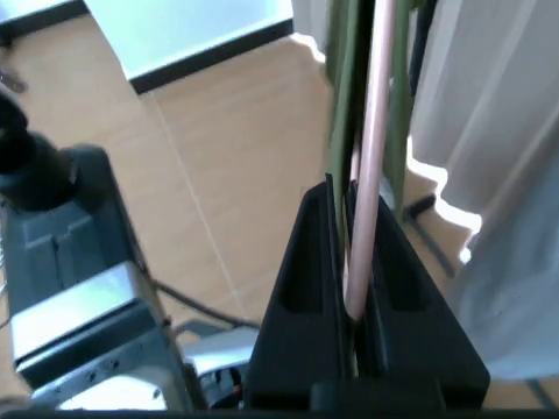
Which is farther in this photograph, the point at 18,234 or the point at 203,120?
the point at 203,120

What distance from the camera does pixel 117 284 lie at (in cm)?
43.0

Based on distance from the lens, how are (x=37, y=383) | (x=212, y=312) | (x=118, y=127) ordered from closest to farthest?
(x=37, y=383), (x=212, y=312), (x=118, y=127)

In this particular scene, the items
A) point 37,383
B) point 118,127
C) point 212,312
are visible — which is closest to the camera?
point 37,383

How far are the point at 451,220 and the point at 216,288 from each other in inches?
30.78

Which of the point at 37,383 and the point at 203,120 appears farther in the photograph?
the point at 203,120

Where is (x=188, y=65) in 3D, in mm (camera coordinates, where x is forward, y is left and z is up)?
(1735, 407, 648)

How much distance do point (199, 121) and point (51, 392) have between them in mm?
1317

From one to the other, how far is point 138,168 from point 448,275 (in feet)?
3.91

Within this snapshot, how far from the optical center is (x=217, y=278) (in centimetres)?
123.0

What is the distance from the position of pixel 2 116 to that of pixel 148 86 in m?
1.46

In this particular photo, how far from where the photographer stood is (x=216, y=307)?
3.881 feet

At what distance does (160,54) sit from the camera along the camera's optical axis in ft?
5.63

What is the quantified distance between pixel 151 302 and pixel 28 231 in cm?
18.4

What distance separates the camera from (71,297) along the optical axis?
431mm

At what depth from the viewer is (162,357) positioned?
1.348ft

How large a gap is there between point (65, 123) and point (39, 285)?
4.888ft

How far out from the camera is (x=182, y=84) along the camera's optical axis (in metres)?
1.73

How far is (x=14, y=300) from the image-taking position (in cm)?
44.2

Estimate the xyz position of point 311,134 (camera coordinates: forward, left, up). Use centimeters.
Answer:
(147.3, -12.9, 29.4)

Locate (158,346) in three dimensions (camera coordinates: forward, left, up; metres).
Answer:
(0.419, 0.129, -0.148)

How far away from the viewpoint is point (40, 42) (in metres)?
2.05
